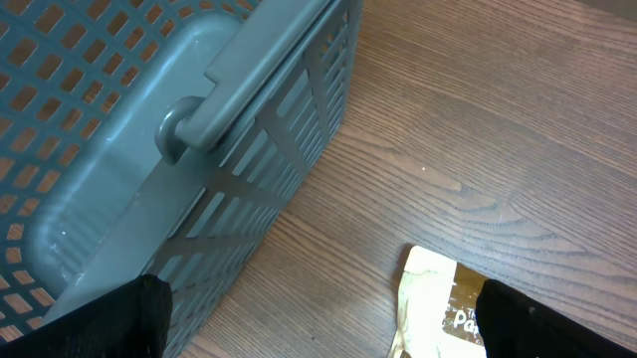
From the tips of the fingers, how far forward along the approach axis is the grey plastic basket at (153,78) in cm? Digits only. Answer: 33.5
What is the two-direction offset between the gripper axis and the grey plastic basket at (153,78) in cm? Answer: left 20.2 / up 1.1
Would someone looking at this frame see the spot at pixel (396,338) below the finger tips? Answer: yes
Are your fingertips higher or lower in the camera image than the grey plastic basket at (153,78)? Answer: lower
